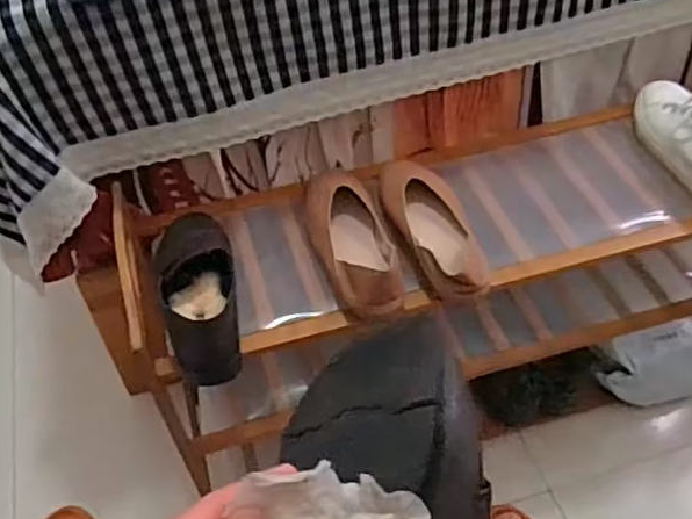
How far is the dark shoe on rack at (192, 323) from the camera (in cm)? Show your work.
Opposite edges: (184, 215), (215, 385)
Actual size across the view ≈ 19.0 cm
Apparent size = sqrt((215 - 184)^2 + (385 - 215)^2) = 173 px
Focal length ≈ 690 px
Depth = focal length * actual size / apparent size = 690 * 19.0 / 173 = 75.8 cm
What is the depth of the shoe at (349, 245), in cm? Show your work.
Opposite edges: (319, 175), (386, 317)
Actual size across the view ≈ 18.0 cm
Apparent size = sqrt((386 - 319)^2 + (317 - 175)^2) = 157 px
Depth = focal length * actual size / apparent size = 690 * 18.0 / 157 = 79.1 cm
